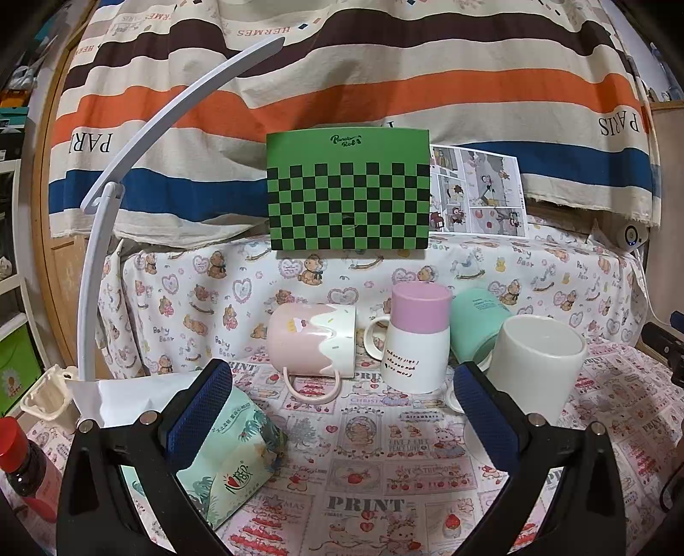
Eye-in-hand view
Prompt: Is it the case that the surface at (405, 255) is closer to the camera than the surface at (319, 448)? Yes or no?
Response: no

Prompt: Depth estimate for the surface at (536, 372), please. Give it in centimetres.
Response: 12.4

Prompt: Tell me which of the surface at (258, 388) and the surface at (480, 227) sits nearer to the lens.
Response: surface at (258, 388)

